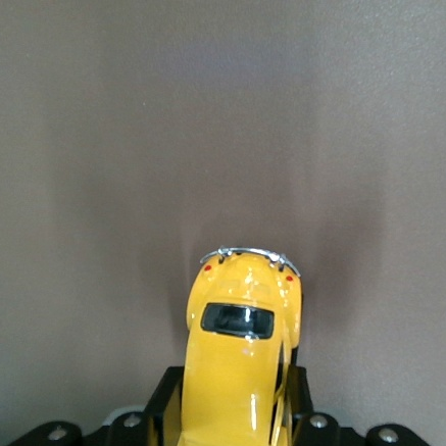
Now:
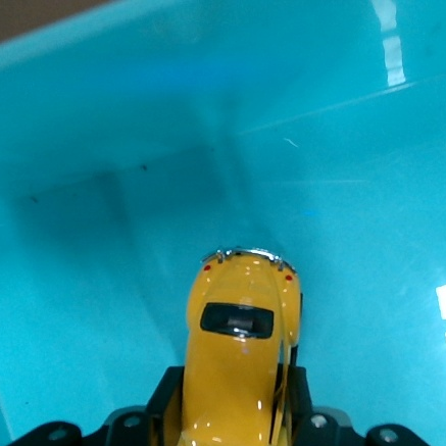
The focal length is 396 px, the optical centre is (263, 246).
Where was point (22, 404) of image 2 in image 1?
out of view
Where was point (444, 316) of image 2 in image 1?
out of view
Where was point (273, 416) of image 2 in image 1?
moved
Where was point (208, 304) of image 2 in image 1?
moved
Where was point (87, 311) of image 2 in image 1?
out of view
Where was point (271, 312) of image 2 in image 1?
moved
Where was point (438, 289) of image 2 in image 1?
out of view
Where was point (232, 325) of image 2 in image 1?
moved
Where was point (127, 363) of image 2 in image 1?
out of view
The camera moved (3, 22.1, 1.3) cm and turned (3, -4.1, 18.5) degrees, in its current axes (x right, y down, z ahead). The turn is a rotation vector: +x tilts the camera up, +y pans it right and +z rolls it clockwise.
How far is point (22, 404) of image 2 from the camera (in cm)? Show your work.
Match in image 1: out of view, so can't triangulate
Depth ≈ 20.9 cm
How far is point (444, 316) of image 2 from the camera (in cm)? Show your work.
Match in image 1: out of view, so can't triangulate
Depth ≈ 17.5 cm
